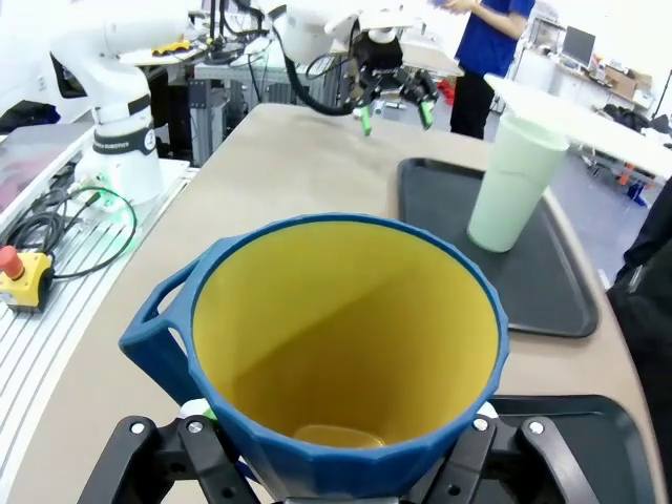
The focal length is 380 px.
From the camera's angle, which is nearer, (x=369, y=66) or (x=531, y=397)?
(x=531, y=397)

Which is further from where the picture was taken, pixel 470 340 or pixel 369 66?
pixel 369 66

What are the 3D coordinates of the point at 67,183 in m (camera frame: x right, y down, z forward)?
(-0.558, -0.160, 0.635)

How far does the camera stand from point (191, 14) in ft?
10.089

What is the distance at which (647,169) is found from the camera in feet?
3.248

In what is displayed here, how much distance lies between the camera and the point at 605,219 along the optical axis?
2.465 m

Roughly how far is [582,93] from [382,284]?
4091mm

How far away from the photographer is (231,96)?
181.1cm

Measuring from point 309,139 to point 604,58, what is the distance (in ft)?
14.030

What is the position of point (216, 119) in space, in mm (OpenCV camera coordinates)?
(-599, -705, 1741)

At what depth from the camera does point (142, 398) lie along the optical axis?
274 mm

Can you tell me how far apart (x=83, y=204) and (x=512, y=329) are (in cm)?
71.1

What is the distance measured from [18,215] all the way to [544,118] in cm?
144.3

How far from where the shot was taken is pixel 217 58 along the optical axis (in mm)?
1519

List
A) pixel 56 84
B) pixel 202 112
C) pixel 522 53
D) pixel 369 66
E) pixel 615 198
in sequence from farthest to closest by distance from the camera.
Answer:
pixel 522 53 → pixel 615 198 → pixel 56 84 → pixel 202 112 → pixel 369 66

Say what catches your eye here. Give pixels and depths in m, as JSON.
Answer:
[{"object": "blue cup", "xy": [347, 356], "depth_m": 0.153}, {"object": "tumbler", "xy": [515, 179], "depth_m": 0.394}]

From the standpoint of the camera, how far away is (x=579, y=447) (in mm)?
273

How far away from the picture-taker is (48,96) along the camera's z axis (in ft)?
6.403
